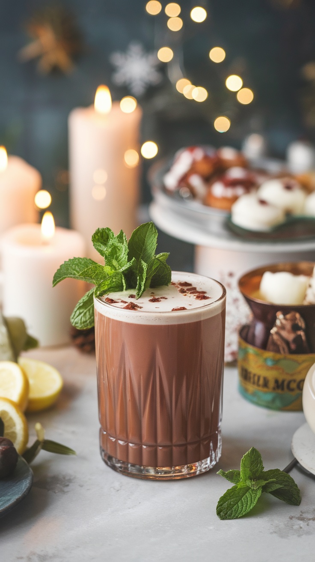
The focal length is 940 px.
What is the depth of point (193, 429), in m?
0.571
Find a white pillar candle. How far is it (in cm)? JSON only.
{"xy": [104, 167], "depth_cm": 87.8}
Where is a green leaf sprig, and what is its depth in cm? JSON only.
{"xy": [117, 268], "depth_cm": 56.7}
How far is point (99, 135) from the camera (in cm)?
86.7
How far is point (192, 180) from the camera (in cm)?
82.7
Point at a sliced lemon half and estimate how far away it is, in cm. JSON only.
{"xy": [41, 383], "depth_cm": 66.8}
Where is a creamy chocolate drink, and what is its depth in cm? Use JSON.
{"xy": [161, 376], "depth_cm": 55.7}
